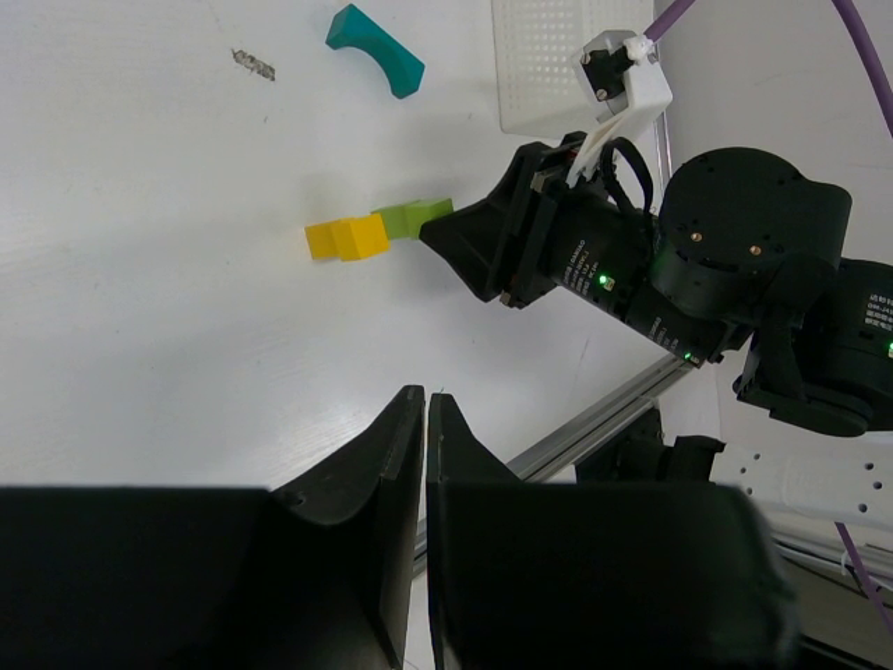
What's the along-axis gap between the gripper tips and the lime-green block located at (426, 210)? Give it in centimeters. 23.4
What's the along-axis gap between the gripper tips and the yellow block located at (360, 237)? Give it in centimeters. 19.1
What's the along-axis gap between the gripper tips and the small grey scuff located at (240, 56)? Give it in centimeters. 29.7
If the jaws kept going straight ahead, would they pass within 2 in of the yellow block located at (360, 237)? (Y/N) N.
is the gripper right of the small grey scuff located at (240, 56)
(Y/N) Y.
